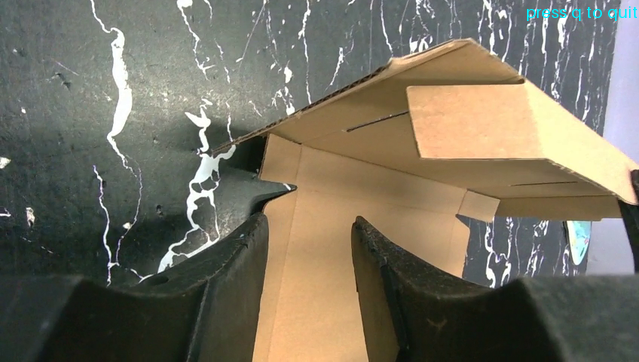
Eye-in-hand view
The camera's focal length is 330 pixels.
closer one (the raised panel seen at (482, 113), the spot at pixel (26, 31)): raised panel seen at (482, 113)
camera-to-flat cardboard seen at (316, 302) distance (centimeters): 23
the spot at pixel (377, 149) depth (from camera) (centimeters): 20
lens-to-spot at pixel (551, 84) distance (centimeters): 43
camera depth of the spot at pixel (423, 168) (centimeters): 24
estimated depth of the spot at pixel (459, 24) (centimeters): 30
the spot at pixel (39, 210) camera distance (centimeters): 14
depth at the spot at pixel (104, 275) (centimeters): 16
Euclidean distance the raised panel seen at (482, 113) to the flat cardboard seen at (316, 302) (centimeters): 18
